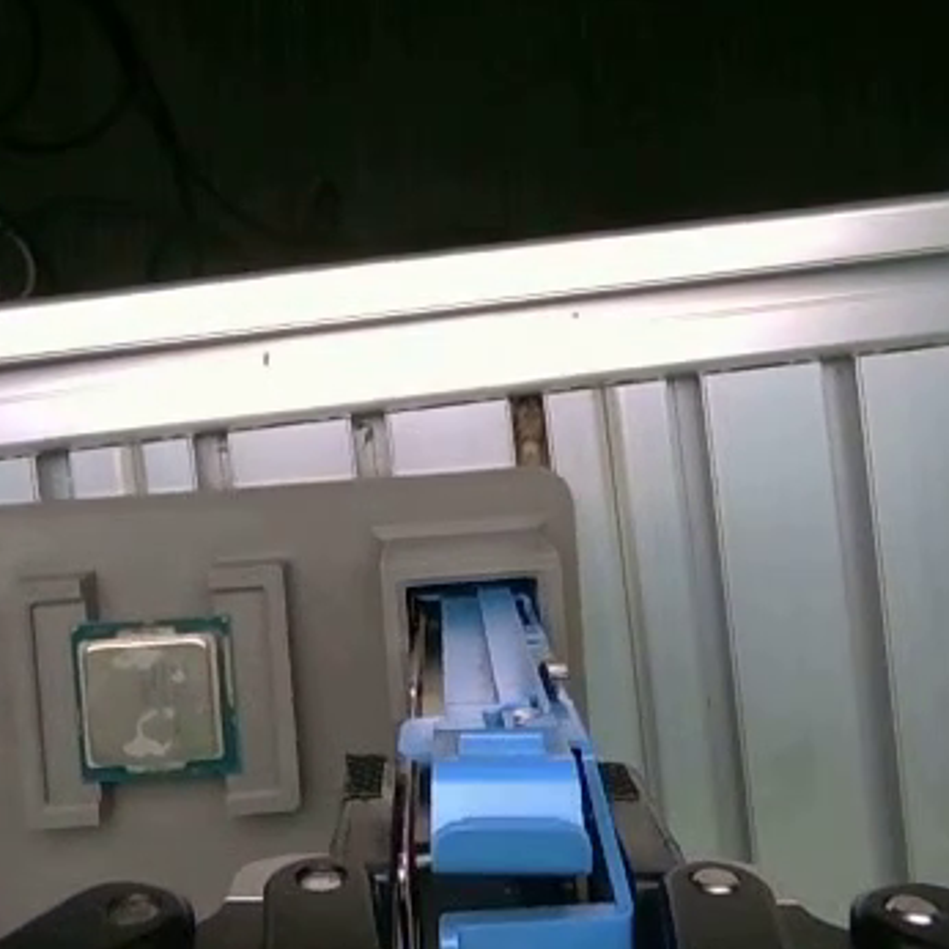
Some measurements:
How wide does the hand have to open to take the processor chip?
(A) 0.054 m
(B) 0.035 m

(B)

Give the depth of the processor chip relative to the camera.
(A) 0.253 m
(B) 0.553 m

(A)

